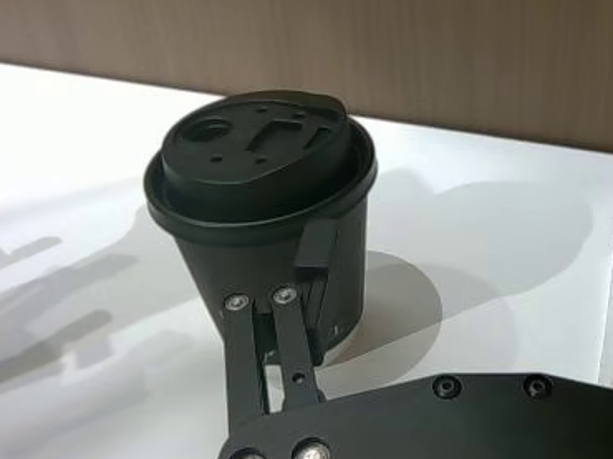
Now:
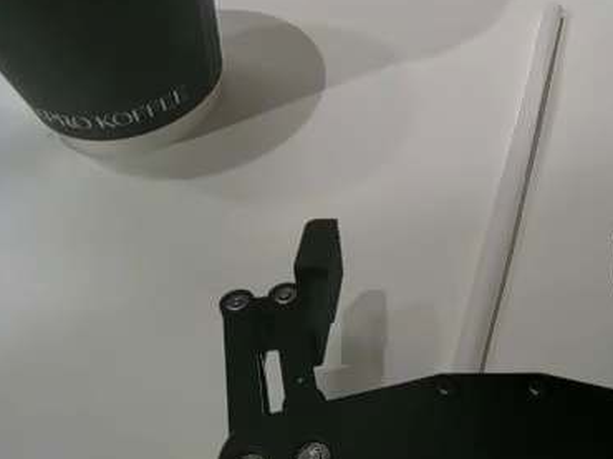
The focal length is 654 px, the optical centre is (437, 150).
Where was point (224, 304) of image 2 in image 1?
on the gripper
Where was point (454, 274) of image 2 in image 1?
out of view
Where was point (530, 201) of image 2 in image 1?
out of view
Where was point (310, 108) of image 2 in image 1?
[432, 336]
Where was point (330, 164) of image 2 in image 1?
hidden
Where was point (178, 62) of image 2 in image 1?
[342, 304]
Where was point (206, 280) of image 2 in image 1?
out of view
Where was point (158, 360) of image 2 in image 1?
out of view
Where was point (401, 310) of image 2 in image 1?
out of view
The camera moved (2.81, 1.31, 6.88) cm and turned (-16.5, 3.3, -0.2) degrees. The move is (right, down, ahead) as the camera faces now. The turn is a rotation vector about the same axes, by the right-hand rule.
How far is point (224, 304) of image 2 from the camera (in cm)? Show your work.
In image 1: it moves with the camera, so can't triangulate
Depth ≈ 15.1 cm
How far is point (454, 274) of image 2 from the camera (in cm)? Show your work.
In image 1: out of view, so can't triangulate
Depth ≈ 20.6 cm
